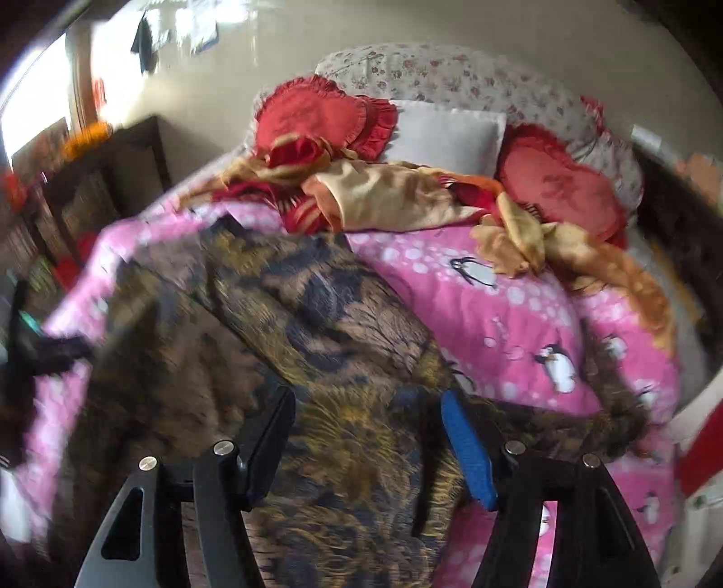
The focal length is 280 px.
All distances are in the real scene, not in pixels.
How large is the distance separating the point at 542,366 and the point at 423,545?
0.18 metres

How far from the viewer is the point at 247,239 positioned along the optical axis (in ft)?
0.90

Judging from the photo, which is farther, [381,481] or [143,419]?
[143,419]

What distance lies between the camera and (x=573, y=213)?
19.42 inches

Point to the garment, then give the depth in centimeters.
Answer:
[289, 317], 20.6 centimeters

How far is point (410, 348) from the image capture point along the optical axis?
0.18 m

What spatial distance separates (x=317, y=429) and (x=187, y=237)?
0.904ft

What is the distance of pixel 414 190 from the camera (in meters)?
0.32

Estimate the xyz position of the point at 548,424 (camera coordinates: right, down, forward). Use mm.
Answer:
(144, 81, 173)

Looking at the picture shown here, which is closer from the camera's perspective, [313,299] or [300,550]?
[300,550]

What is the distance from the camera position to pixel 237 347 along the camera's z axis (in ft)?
0.70

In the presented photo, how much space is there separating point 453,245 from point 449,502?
261 millimetres

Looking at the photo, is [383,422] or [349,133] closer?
[383,422]

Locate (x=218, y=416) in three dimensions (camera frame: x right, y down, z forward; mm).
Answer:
(-123, 79, 200)

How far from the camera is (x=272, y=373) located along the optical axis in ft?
0.65

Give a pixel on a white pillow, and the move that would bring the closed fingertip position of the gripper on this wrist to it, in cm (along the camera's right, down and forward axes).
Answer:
(448, 131), offset (19.9, -49.1, 40.5)

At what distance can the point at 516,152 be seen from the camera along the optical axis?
1.826 feet

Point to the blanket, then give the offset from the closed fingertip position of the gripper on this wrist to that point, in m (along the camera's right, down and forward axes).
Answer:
[497, 308], offset (0.121, -0.049, 0.107)

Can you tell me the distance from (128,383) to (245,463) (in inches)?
9.85

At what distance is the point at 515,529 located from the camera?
0.04 meters
